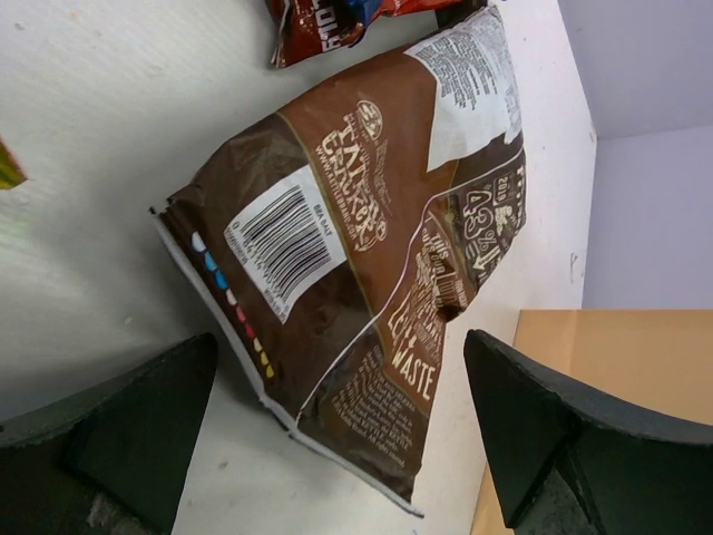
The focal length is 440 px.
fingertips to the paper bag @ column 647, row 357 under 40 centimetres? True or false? True
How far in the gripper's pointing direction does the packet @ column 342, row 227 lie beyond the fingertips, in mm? About 29 millimetres, forward only.
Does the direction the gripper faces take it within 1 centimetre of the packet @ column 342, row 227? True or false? False
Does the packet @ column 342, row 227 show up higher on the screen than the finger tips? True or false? True.
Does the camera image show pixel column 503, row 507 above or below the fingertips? Pixel column 503, row 507 appears below the fingertips in the camera image.
